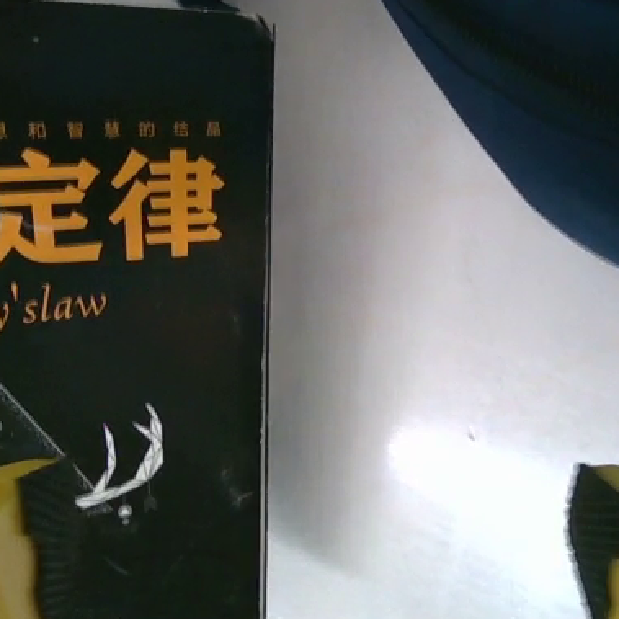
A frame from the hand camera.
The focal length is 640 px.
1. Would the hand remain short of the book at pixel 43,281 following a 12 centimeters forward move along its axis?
No.
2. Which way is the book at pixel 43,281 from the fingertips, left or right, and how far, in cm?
left: 7
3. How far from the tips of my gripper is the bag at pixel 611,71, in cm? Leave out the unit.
9
